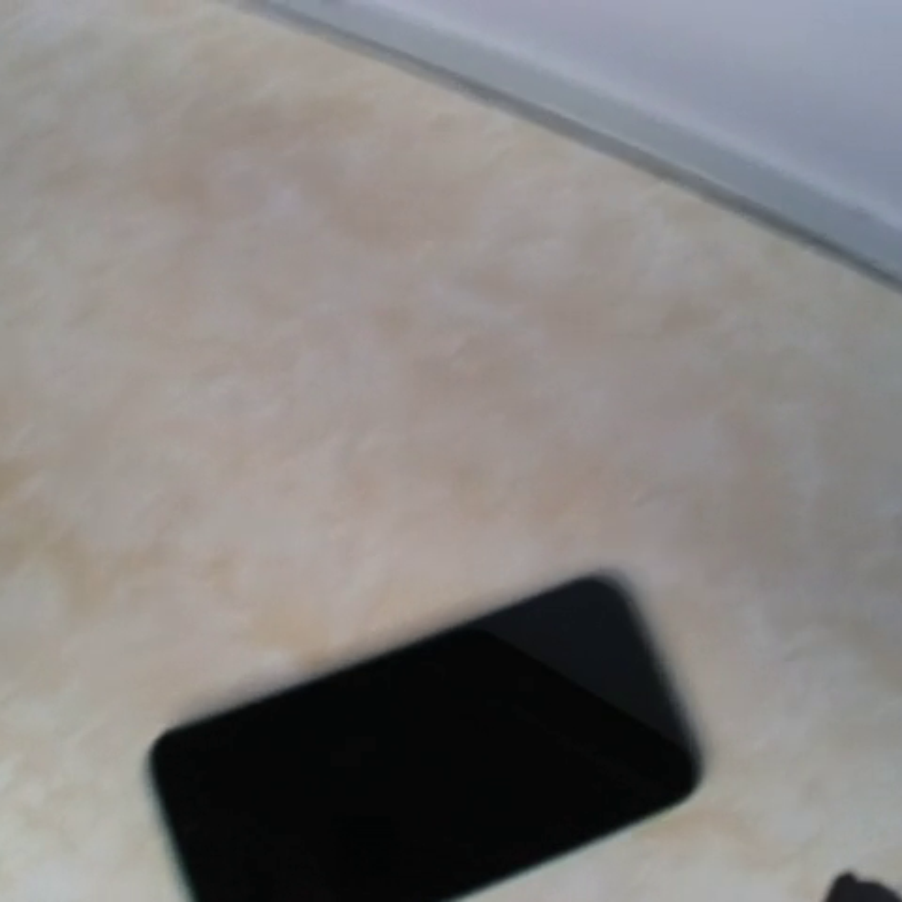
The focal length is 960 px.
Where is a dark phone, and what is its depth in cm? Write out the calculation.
Pixel: (418, 775)
Opposite edges: (180, 863), (666, 682)
Size in pixels = sqrt((666 - 180)^2 + (863 - 682)^2) = 519 px
True size: about 14.4 cm
Distance = focal length * true size / size in pixels = 960 * 14.4 / 519 = 26.6 cm
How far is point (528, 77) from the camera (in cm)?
37.5
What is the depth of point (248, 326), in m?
0.319
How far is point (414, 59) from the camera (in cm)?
37.4
